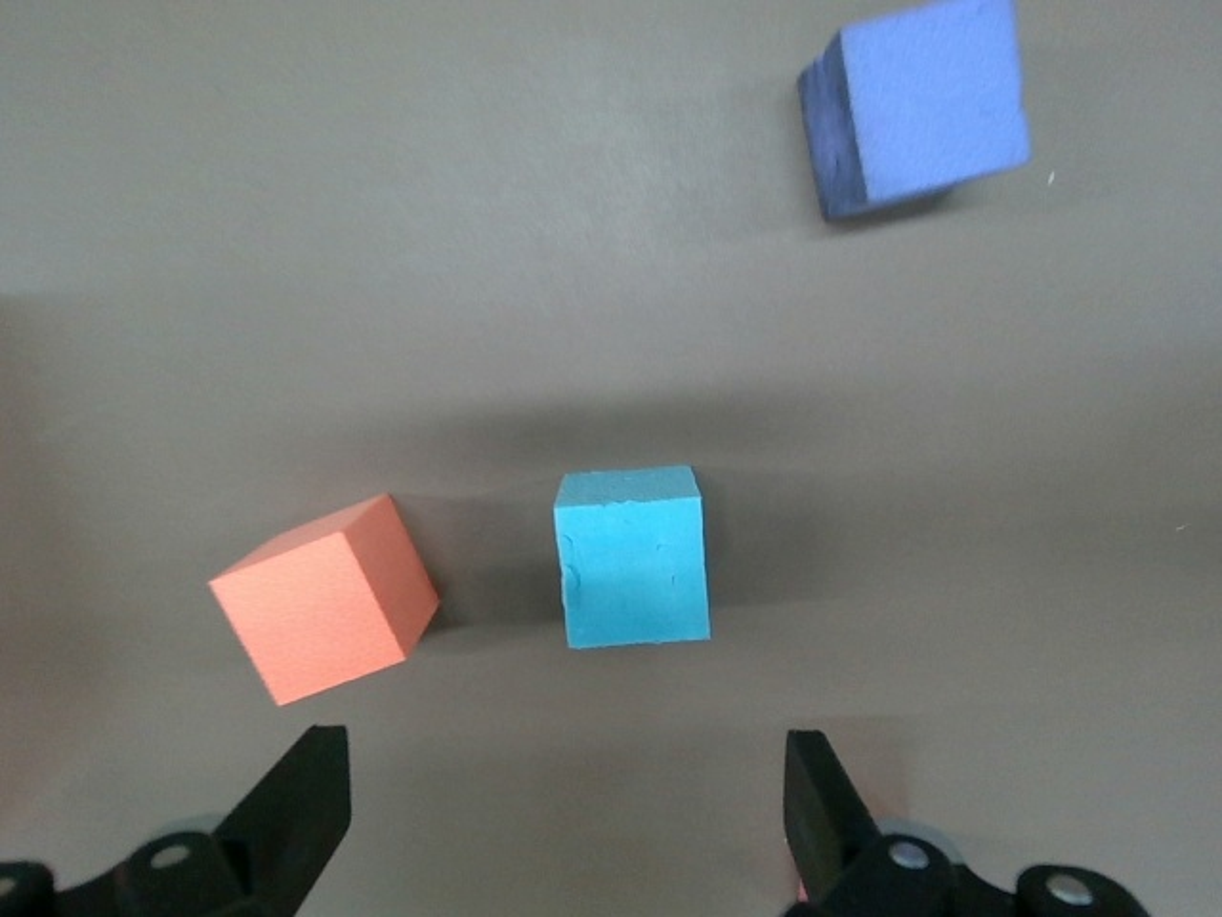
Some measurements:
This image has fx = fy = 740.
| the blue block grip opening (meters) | 0.058 |
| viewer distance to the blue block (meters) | 0.294 |
